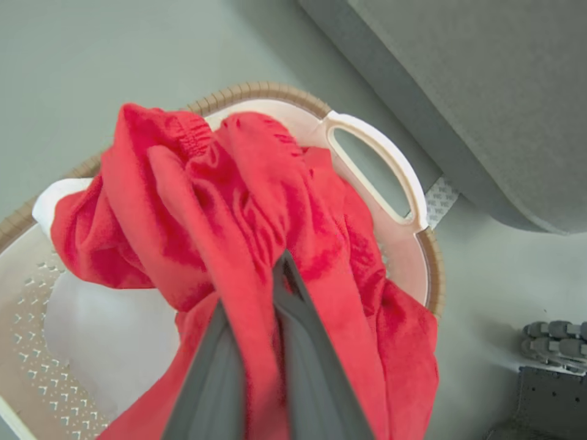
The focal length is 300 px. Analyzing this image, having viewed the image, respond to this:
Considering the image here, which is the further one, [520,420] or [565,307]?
[565,307]

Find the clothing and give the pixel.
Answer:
(233, 202)

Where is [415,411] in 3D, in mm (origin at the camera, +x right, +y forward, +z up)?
(73, 179, -116)

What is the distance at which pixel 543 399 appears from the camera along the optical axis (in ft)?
1.242

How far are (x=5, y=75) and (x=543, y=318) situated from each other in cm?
79.2

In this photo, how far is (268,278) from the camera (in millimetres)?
85

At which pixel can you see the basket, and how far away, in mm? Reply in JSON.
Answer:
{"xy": [2, 316], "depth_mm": 155}

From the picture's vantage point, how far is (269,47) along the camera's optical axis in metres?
0.419

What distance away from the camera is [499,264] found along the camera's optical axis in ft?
1.526

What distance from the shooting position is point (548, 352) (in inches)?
15.24

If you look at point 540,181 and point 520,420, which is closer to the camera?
point 540,181

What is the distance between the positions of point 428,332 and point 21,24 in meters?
0.535

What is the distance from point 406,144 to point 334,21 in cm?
19.0

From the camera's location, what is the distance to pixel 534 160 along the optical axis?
0.305 m

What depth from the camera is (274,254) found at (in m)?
0.091

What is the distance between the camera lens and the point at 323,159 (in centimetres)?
23.7

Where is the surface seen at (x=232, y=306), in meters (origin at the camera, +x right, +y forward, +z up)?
(-0.015, 0.073, -0.022)

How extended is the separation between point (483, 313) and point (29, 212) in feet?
1.724

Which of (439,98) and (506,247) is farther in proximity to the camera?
(506,247)
